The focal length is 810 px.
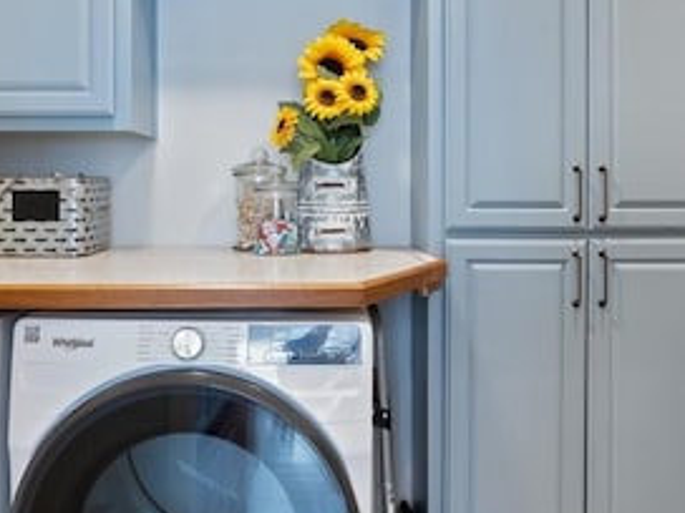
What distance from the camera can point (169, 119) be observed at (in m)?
2.36

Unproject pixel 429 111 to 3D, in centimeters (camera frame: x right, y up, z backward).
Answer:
(22, 36, -201)

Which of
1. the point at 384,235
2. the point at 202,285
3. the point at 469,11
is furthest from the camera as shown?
the point at 384,235

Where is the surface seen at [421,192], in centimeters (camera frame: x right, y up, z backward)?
(21, 17, -213)

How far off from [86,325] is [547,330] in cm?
109

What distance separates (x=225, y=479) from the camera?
62.8 inches

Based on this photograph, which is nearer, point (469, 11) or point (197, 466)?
point (197, 466)

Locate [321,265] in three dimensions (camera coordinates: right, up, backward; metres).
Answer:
(-0.05, -0.02, -1.90)

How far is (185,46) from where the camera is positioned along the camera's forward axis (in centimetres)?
233

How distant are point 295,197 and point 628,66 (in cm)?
90

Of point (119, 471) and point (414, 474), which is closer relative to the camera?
point (119, 471)

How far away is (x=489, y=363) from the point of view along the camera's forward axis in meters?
2.03

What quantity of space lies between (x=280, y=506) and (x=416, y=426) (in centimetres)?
68

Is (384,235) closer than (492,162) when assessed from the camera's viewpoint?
No

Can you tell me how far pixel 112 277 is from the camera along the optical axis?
1693mm

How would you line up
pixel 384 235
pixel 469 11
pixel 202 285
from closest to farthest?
1. pixel 202 285
2. pixel 469 11
3. pixel 384 235

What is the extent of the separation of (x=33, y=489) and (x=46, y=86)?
3.27ft

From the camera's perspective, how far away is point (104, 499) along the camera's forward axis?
1.60 metres

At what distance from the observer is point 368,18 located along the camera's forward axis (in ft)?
7.67

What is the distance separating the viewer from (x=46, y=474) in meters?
1.58

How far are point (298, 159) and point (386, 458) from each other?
0.78 m

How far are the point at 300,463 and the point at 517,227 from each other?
815mm

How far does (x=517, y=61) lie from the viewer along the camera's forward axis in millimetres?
1986
